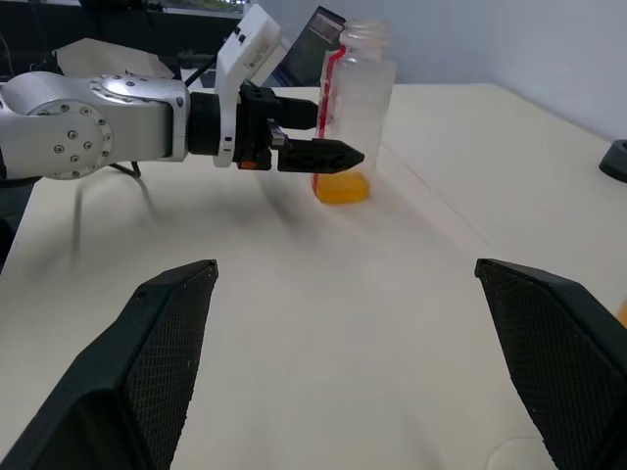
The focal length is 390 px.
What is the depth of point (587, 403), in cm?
6.4
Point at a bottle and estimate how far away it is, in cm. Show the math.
Location: (354, 108)
Opposite edges: (334, 203), (368, 21)
Size in the image = sqrt((368 - 334)^2 + (203 - 21)^2) = 185 px
Physical size: about 16.2 cm
Distance from the camera = focal length * physical size / size in the image = 390 * 16.2 / 185 = 34.2 cm
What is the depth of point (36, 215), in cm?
31.8
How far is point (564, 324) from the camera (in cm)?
6.8
